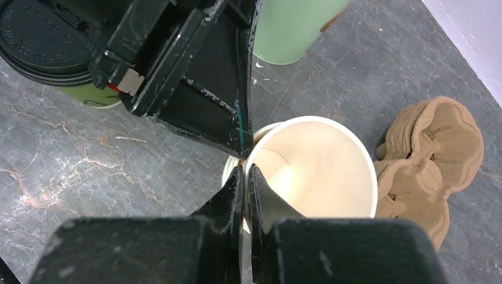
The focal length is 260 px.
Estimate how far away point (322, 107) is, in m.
0.37
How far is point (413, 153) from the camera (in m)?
0.29
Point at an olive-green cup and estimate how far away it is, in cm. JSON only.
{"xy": [293, 20], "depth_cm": 27.5}
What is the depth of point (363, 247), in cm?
3.2
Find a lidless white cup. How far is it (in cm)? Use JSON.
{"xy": [309, 155], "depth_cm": 19.1}
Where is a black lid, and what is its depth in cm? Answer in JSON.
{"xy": [42, 44], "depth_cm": 18.2}
